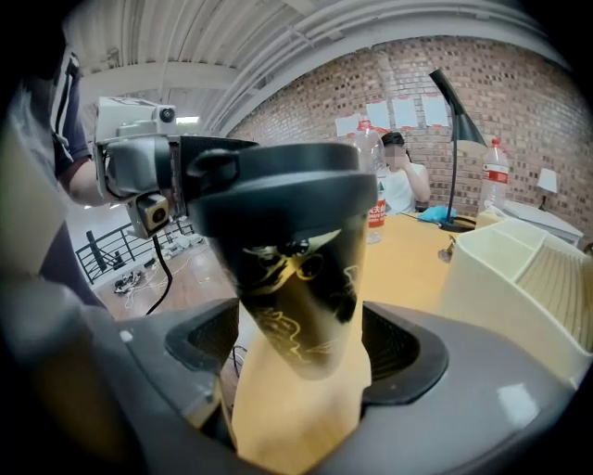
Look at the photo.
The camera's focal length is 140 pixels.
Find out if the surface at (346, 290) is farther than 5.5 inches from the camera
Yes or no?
no
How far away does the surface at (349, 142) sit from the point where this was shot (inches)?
51.5 inches
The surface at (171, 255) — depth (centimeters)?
229.6 centimeters
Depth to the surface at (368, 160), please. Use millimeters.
281 millimeters
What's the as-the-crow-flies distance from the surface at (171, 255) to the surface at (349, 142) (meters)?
3.624 meters
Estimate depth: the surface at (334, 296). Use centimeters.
7.2 centimeters
